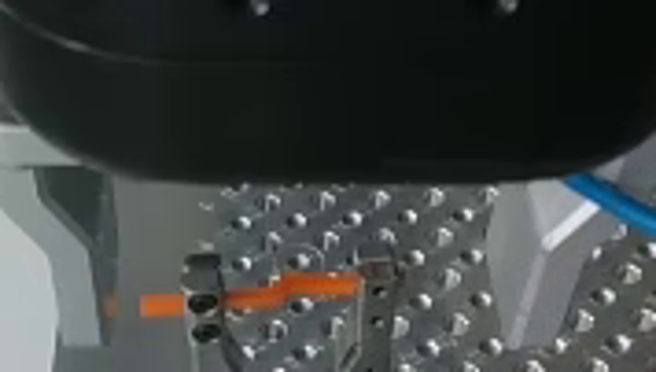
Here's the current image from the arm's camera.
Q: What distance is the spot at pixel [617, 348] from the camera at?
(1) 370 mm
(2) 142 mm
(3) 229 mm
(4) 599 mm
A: 1
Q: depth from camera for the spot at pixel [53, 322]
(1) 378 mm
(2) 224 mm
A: 1
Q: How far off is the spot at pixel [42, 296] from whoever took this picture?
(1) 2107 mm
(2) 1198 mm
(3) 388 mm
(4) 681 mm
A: 3
